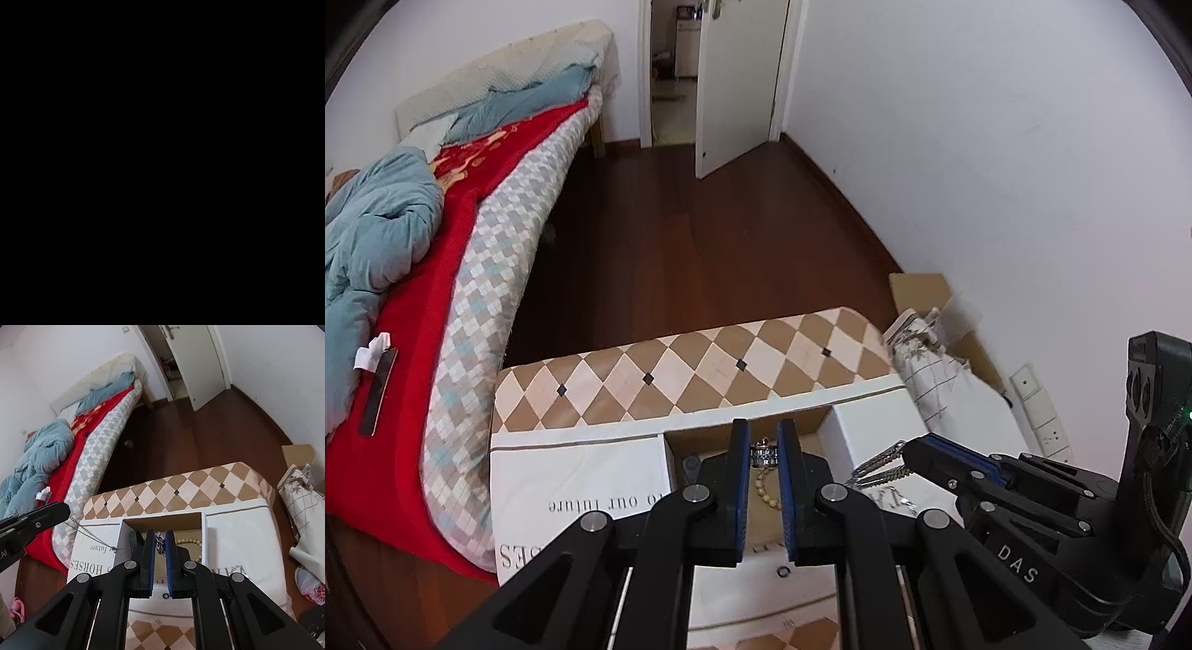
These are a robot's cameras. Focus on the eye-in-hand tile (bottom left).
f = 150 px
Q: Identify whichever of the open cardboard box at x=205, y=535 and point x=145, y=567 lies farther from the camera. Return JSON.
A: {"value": "open cardboard box at x=205, y=535"}
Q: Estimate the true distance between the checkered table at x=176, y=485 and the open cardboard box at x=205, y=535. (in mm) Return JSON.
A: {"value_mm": 204}
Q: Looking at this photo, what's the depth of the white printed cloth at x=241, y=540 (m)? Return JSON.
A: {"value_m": 0.279}
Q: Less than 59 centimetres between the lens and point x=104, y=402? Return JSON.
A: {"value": false}
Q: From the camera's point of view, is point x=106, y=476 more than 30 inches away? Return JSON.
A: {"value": true}
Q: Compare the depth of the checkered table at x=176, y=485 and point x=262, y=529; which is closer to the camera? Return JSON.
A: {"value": "point x=262, y=529"}
